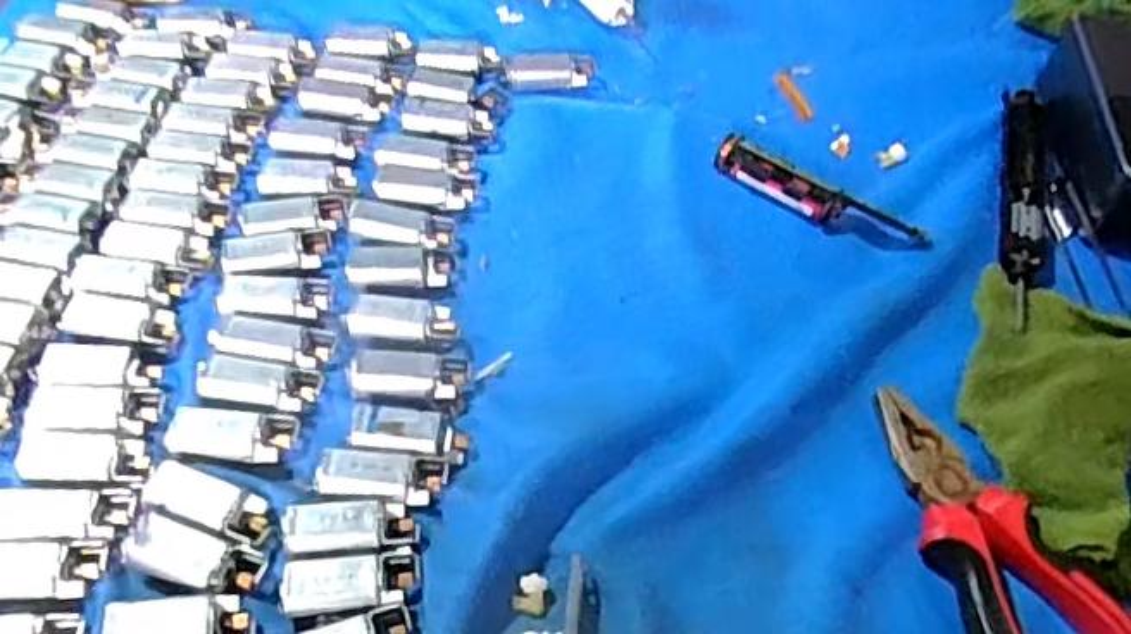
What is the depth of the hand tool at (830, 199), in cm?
48.2
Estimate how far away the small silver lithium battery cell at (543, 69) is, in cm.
53.3
